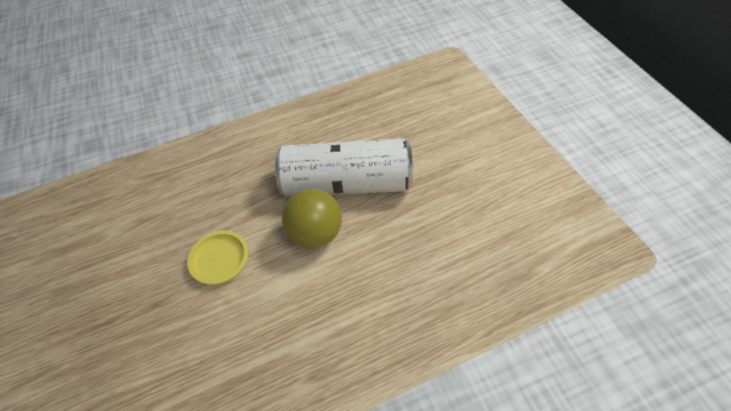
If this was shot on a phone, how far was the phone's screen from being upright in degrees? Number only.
54
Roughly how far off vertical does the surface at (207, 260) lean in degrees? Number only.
90
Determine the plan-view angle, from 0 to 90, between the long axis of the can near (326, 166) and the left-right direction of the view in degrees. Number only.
2
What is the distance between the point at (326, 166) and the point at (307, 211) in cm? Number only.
6
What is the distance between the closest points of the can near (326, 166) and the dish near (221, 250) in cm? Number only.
6
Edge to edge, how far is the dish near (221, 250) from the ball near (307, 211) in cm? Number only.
4
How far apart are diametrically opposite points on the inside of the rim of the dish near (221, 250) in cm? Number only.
5
